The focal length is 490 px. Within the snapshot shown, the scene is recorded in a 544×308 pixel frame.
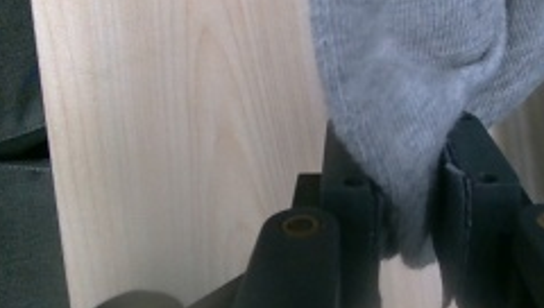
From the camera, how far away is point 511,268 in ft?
0.239

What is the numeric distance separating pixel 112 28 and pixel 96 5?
1.2 cm

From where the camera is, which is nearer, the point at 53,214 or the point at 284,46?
the point at 284,46

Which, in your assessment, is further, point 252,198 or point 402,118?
point 252,198

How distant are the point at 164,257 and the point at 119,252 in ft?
0.060

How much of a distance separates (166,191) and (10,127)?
0.204 m

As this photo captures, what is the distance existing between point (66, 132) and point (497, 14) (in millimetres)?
179

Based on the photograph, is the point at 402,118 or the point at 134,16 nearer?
the point at 402,118

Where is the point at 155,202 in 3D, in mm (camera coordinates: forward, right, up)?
(213, -46, -19)

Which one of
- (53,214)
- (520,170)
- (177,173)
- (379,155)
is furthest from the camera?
(53,214)

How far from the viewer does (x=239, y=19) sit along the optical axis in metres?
0.206

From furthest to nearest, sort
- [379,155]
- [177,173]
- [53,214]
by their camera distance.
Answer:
[53,214] > [177,173] > [379,155]

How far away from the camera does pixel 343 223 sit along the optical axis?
0.079m

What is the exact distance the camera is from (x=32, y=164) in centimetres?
36.9

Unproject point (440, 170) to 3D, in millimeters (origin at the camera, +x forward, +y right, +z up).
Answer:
(88, 31, -3)

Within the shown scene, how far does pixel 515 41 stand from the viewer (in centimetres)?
10.7

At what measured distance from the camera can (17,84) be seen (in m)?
0.343

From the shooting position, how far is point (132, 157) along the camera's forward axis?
8.41 inches

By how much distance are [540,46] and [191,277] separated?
15.9cm

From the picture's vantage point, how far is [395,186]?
0.287ft

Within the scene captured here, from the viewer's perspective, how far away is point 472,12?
0.090m

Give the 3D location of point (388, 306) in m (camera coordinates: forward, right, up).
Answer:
(0.199, 0.047, -0.062)
